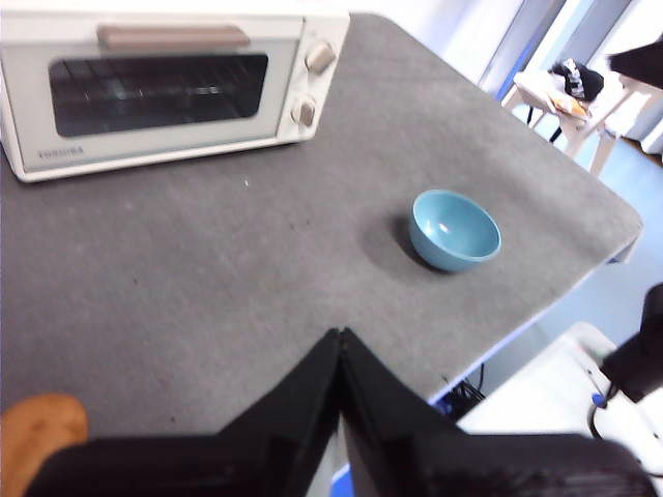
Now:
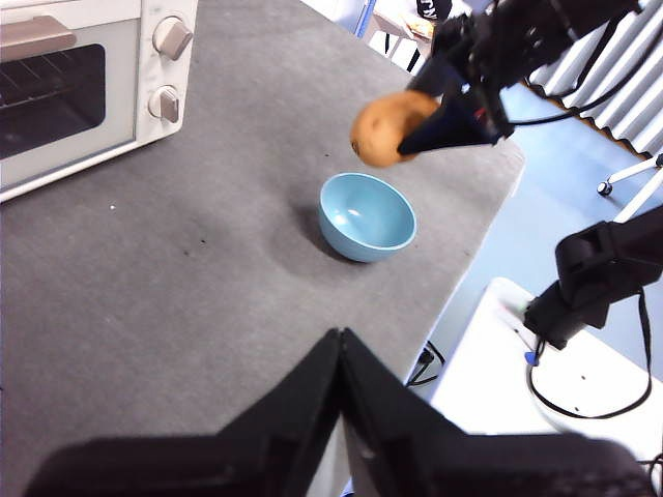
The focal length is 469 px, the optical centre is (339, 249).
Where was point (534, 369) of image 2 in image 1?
[598, 410]
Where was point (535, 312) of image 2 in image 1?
[613, 359]
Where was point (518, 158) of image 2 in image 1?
[634, 223]
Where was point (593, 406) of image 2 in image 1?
[658, 464]
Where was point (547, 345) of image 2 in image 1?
[620, 393]
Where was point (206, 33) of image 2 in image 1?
[353, 74]
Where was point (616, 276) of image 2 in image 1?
out of view
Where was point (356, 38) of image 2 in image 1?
[491, 98]
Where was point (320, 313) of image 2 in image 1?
[391, 300]
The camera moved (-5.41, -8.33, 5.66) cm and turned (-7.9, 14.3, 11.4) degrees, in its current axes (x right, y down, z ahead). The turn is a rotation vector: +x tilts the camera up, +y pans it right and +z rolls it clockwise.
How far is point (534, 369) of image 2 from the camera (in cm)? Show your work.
Same point in image 1: (598, 410)
Lens distortion: small
Corrected for the turn = (598, 410) rotated by (7.9, -14.3, -11.4) degrees = (473, 292)
Shift in y = 292 − 369 = -77 px
Pixels from centre = 292 − 249 = 43 px
Depth = (focal length × move down − pixels from centre × move ahead) ÷ shift = (469 × (-8.33) − 43 × 5.66) ÷ (-77) = (-3906.77 − 243.38) ÷ (-77) = -4150.15 ÷ (-77) = 53.9 cm
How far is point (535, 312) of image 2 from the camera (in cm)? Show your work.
Same point in image 1: (613, 359)
Lens distortion: small
Corrected for the turn = (613, 359) rotated by (7.9, -14.3, -11.4) degrees = (479, 246)
Shift in y = 246 − 312 = -66 px
Pixels from centre = 246 − 249 = -3 px
Depth = (focal length × move down − pixels from centre × move ahead) ÷ shift = (469 × (-8.33) − (-3) × 5.66) ÷ (-66) = (-3906.77 − (-16.98)) ÷ (-66) = -3889.79 ÷ (-66) = 58.9 cm
